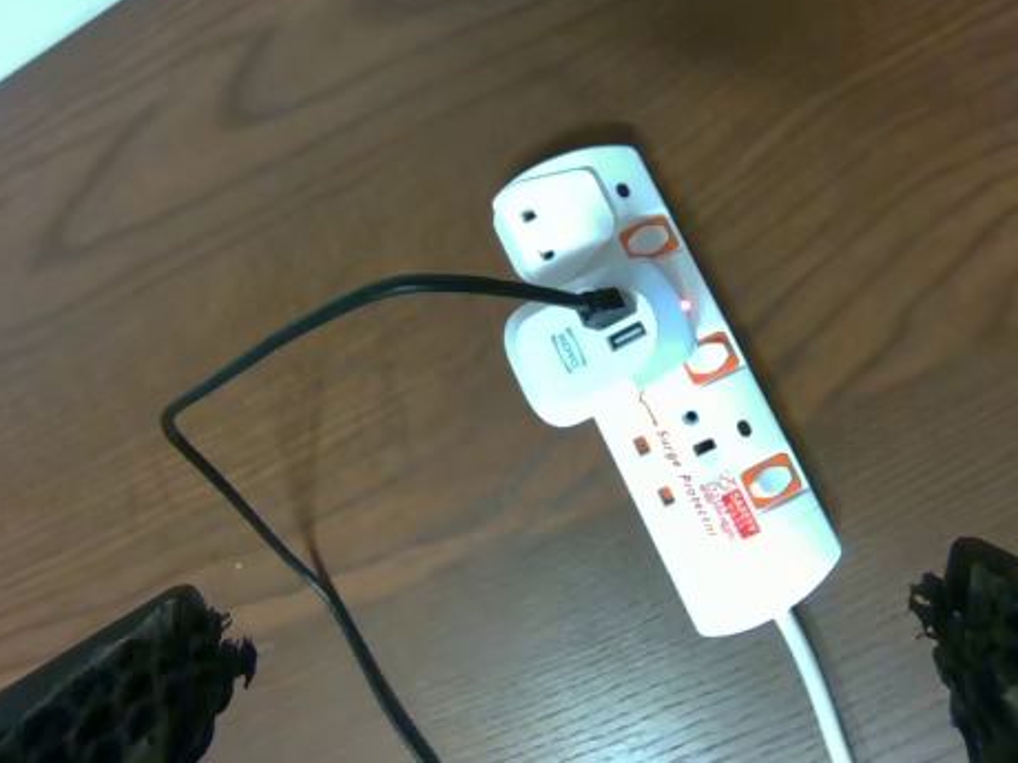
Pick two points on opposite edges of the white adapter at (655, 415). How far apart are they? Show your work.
True size ≈ 20.8 cm
Endpoints: (527, 171), (765, 623)
Apparent size = sqrt((765 - 527)^2 + (623 - 171)^2) = 511 px
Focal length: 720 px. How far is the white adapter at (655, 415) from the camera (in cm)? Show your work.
Distance from the camera = focal length * true size / apparent size = 720 * 20.8 / 511 = 29.3 cm
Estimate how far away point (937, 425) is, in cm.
29.2
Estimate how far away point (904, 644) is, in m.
0.09
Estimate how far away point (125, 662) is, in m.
0.08
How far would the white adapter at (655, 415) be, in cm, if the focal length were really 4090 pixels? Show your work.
Distance from the camera = focal length * true size / apparent size = 4090 * 20.8 / 511 = 166.5 cm
